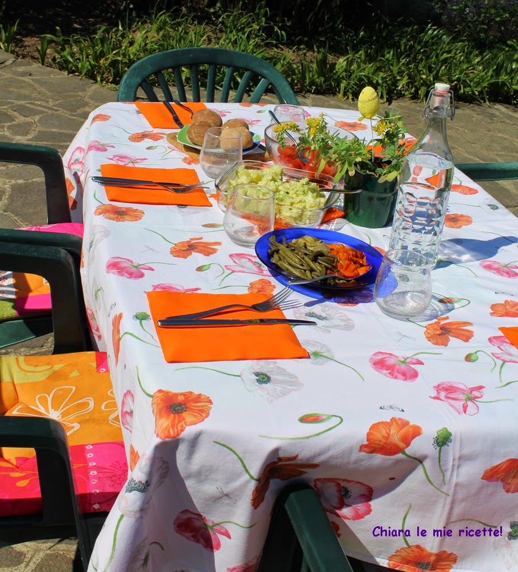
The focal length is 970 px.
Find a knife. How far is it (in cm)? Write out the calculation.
Pixel: (232, 322)
Opposite edges: (156, 322), (315, 322)
Apparent span = 315 − 156 = 159 px
Actual span ≈ 21.7 cm
Distance = focal length × actual span ÷ apparent span = 970 × 21.7 ÷ 159 = 132.4 cm
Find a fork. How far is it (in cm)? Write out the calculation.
Pixel: (254, 307)
Opposite edges: (164, 318), (301, 302)
Apparent span = √((301 − 164)² + (318 − 302)²) = 138 px
Actual span ≈ 19.9 cm
Distance = focal length × actual span ÷ apparent span = 970 × 19.9 ÷ 138 = 139.9 cm
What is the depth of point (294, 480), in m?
1.198
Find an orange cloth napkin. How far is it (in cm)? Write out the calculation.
Pixel: (220, 335)
Opposite edges: (153, 318), (306, 351)
Apparent span = √((306 − 153)² + (351 − 318)²) = 157 px
Actual span ≈ 21.0 cm
Distance = focal length × actual span ÷ apparent span = 970 × 21.0 ÷ 157 = 129.7 cm
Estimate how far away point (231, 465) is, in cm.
116.3
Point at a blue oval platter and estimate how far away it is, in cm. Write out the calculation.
Pixel: (328, 239)
Opposite edges: (255, 249), (376, 271)
Apparent span = √((376 − 255)² + (271 − 249)²) = 123 px
Actual span ≈ 18.7 cm
Distance = focal length × actual span ÷ apparent span = 970 × 18.7 ÷ 123 = 147.5 cm
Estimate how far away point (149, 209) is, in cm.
160.7
